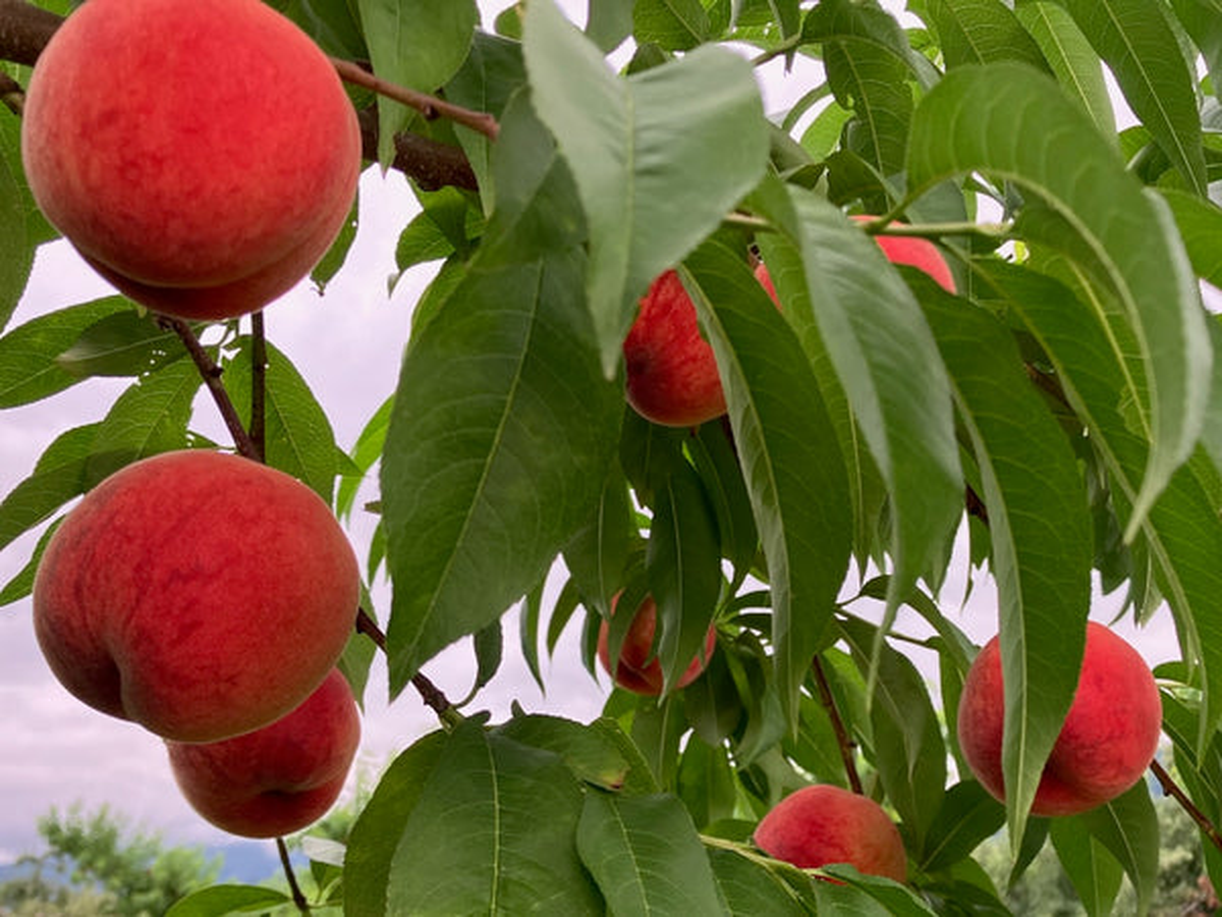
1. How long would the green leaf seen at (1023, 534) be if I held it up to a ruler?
0.127 m
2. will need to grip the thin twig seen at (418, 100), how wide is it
0.004 m
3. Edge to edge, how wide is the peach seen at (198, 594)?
0.075 m
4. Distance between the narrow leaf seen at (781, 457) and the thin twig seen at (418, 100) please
0.131 m
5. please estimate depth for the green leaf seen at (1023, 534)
0.552 m
